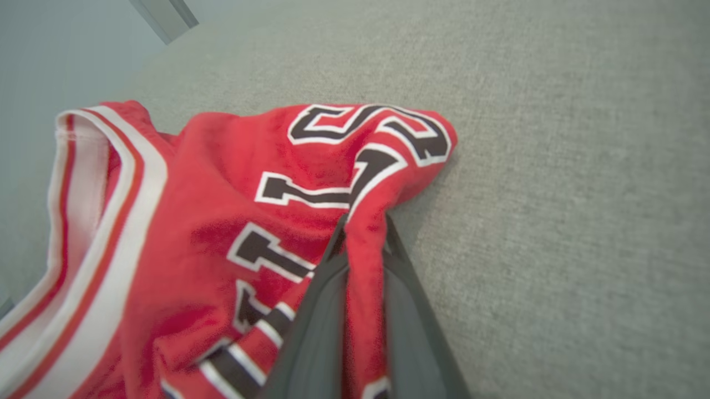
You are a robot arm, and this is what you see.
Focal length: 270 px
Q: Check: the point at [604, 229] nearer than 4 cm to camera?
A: no
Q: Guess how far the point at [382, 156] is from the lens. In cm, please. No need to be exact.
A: around 9 cm
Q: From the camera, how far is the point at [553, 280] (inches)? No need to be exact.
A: around 3 in
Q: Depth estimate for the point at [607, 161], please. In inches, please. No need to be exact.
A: around 4 in
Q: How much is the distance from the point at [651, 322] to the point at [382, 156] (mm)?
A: around 86 mm
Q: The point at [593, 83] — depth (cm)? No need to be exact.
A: around 11 cm
